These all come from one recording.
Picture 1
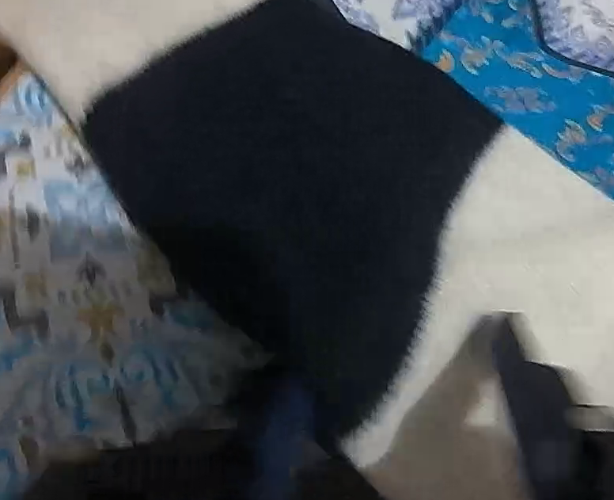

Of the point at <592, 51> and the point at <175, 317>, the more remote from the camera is the point at <592, 51>.
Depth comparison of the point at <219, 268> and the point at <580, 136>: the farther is the point at <580, 136>.
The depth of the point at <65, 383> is 9.4 cm.
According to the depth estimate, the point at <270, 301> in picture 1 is 10.9 cm from the camera.
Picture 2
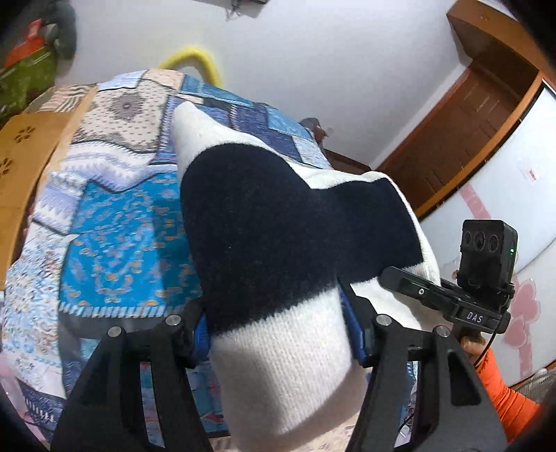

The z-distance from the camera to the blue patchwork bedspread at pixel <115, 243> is 22.5 cm.
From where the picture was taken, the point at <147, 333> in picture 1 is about 10.2 cm away.
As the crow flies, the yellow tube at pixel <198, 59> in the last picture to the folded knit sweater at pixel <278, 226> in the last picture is 137.6 cm.
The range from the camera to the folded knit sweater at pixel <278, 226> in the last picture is 10.2 cm.
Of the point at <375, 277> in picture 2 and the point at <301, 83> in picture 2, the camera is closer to the point at <375, 277> in picture 2.
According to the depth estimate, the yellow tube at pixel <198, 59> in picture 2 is 92.9 cm from the camera.
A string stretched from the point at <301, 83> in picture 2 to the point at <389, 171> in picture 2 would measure 139.2 cm.
